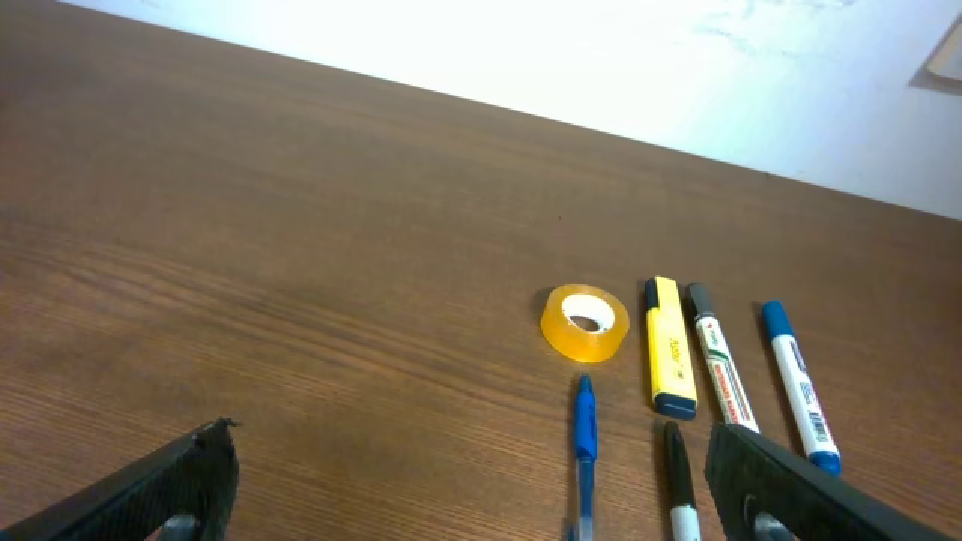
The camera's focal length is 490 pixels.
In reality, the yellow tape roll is 53 millimeters wide.
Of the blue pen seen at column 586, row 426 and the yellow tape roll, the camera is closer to the blue pen.
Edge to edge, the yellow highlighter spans 26 millimeters.
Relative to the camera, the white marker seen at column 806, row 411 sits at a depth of 291 millimeters.
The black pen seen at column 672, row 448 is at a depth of 267 millimeters.
